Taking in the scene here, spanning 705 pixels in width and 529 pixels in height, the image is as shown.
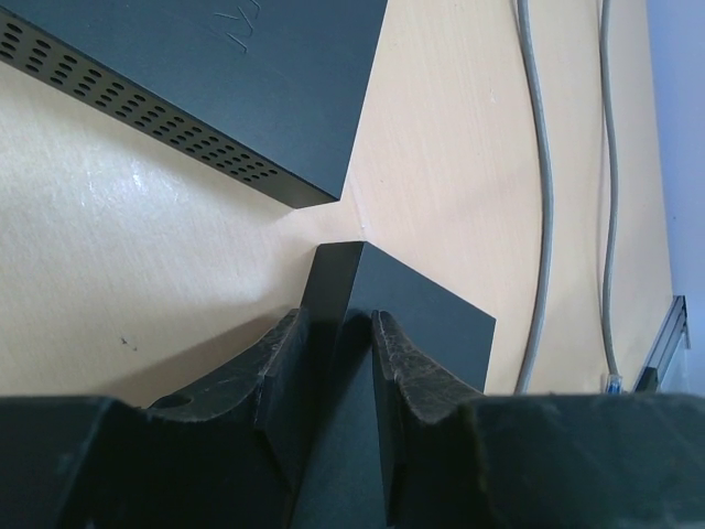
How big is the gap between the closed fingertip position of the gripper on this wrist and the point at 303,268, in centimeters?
2.3

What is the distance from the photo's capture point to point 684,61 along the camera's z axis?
0.548m

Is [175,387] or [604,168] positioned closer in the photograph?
[175,387]

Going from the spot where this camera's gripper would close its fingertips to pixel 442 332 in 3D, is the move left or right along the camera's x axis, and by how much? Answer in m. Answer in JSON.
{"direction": "right", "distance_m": 0.041}

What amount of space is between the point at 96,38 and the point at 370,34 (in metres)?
0.089

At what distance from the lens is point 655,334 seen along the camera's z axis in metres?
0.556

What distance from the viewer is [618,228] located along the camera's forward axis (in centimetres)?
44.4

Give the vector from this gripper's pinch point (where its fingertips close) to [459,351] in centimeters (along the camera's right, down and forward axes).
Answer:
(5.1, 1.8, 3.6)

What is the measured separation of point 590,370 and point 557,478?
412 mm

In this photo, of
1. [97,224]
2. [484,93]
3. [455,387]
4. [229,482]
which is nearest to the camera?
[229,482]

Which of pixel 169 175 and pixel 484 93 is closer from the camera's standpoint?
pixel 169 175

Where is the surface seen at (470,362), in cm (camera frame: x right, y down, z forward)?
(5.1, 4.1, 19.2)

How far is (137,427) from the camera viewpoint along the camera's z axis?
0.040m

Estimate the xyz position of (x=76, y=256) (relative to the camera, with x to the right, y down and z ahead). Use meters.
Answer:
(-0.070, -0.004, 0.108)

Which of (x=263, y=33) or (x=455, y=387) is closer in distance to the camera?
(x=455, y=387)

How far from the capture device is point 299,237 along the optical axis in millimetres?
157

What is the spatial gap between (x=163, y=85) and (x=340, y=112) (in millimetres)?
56

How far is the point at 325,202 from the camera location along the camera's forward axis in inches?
5.57

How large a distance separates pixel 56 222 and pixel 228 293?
0.050m

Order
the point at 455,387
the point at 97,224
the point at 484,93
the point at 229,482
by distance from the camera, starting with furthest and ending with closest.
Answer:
the point at 484,93
the point at 97,224
the point at 455,387
the point at 229,482

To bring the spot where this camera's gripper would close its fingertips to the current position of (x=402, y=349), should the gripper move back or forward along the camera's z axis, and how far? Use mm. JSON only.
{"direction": "back", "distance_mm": 47}

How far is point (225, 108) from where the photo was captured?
0.362 feet

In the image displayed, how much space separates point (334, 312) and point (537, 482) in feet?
0.377

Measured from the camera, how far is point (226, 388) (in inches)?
3.18

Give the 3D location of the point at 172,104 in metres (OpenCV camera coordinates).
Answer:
(-0.043, -0.039, 0.101)

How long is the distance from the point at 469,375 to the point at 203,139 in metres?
0.144

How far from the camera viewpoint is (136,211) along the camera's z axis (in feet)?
0.386
